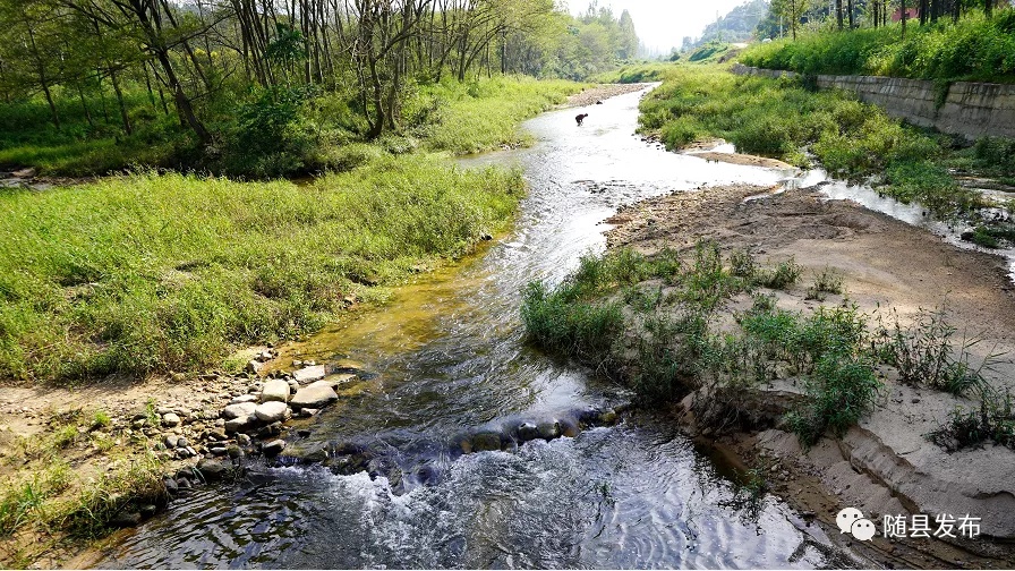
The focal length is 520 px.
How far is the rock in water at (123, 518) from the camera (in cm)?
532.0
